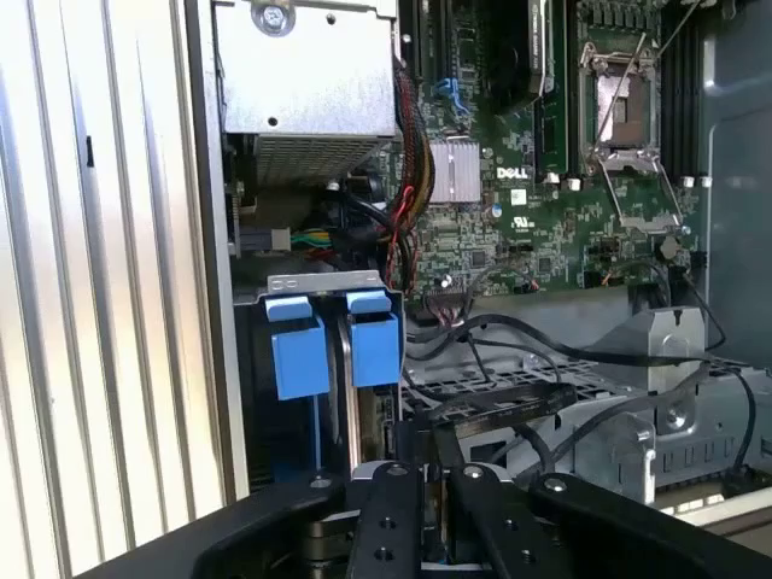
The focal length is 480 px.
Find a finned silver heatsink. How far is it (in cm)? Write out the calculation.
Pixel: (456, 157)
Edges: (455, 141), (455, 202)
Size in pixels = 202 - 141 = 61 px
True size ≈ 4.2 cm
Depth = focal length * true size / size in pixels = 480 * 4.2 / 61 = 33.0 cm
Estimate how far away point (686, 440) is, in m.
0.324
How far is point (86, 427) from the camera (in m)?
0.303
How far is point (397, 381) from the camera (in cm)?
19.7
